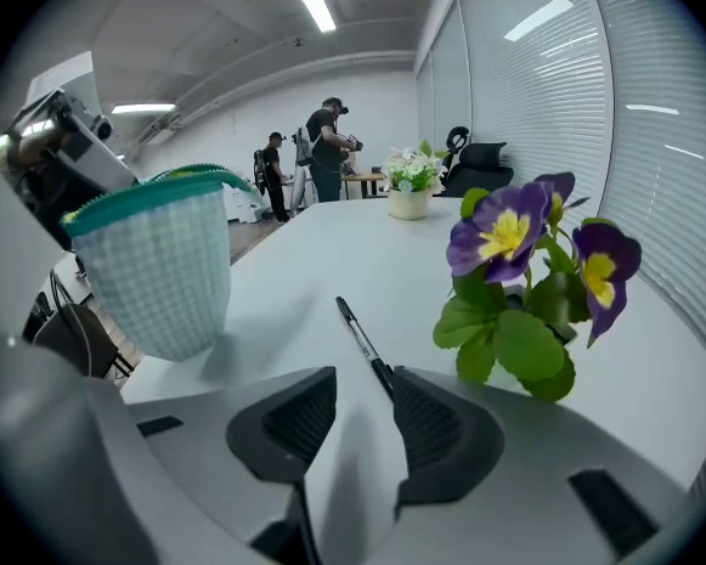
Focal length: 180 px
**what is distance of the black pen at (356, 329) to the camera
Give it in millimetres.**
Estimated at 188 mm.

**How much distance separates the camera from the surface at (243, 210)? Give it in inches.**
Around 149.9 in.

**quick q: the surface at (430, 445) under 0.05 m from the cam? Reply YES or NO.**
NO

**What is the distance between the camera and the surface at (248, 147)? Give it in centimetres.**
Its depth is about 307.4 cm.

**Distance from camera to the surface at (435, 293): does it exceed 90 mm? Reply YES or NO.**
YES

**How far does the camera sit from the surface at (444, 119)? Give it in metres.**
1.407 m from the camera.

